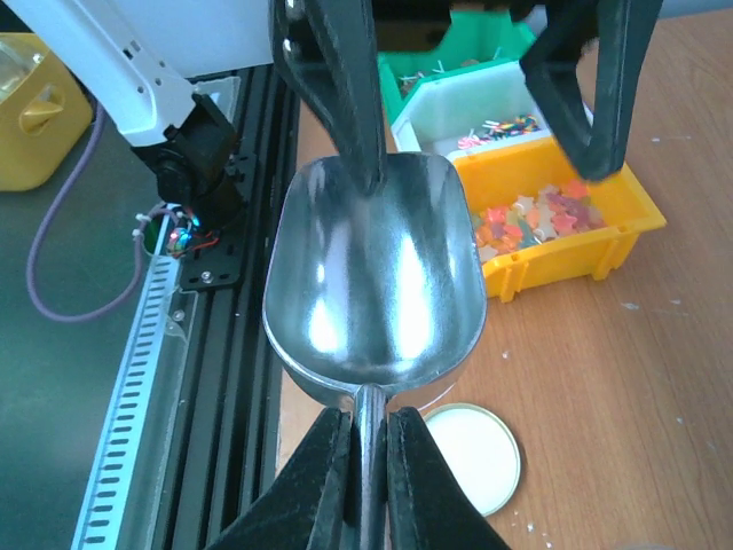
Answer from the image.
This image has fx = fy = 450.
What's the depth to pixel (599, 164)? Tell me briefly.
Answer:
The depth of pixel (599, 164) is 16.0 centimetres.
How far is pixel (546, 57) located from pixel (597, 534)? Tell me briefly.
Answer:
The Euclidean distance from pixel (546, 57) to pixel (597, 534) measures 31.8 centimetres.
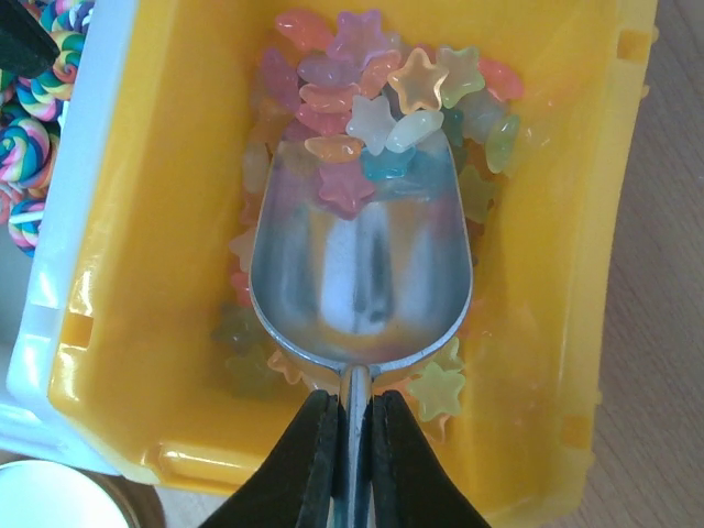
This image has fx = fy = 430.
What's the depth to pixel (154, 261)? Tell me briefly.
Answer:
The depth of pixel (154, 261) is 11.2 centimetres.
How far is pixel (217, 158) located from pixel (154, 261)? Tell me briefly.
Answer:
The Euclidean distance from pixel (217, 158) to pixel (154, 261) measures 4.0 centimetres.
